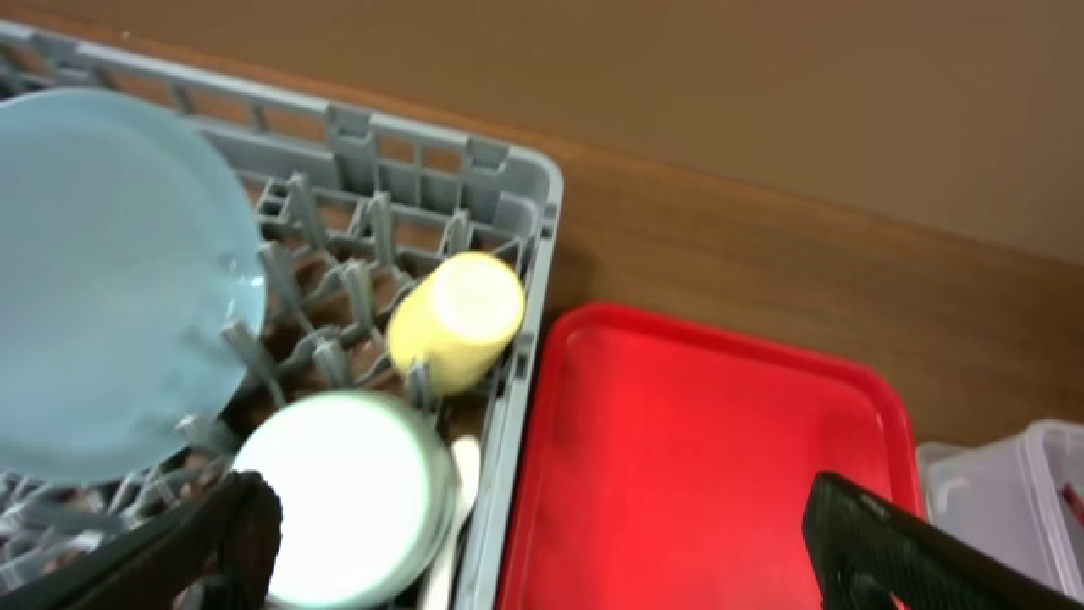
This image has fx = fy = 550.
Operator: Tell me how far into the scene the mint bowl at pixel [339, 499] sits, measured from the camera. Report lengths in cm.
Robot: Looks like 26.4 cm.
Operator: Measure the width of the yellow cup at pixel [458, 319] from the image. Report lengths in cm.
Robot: Somewhere near 8.7 cm.
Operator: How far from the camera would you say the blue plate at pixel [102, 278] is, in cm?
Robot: Roughly 27.4 cm from the viewpoint.
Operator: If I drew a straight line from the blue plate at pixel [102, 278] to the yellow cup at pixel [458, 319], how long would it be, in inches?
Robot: Looks like 7.0 in.
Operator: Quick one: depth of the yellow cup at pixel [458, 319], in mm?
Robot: It's 304 mm away.
